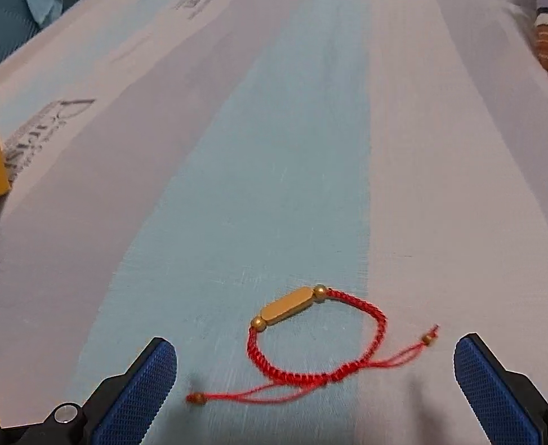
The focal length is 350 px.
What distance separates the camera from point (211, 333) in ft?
0.552

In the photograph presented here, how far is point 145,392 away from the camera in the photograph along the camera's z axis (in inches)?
3.45

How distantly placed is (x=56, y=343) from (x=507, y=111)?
0.492 metres

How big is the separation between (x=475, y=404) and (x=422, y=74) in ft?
1.353

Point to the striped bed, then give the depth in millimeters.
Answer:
(429,158), 266 millimeters

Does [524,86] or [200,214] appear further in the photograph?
[524,86]

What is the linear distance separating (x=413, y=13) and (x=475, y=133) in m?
0.427

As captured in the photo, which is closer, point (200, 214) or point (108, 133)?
point (200, 214)

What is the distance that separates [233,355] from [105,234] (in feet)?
0.416

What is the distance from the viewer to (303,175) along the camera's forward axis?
25.0cm

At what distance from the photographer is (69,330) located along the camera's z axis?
0.170 metres

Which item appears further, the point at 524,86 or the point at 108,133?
the point at 524,86

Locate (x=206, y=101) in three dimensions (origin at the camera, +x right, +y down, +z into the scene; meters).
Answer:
(-0.071, -0.125, 0.339)

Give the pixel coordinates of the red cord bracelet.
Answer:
(316,347)

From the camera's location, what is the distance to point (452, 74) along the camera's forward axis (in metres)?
0.395

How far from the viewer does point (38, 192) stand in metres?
0.259

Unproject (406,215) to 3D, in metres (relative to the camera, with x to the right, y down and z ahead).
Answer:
(0.088, -0.006, 0.220)

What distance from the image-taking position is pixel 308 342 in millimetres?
162

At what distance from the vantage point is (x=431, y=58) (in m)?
0.426
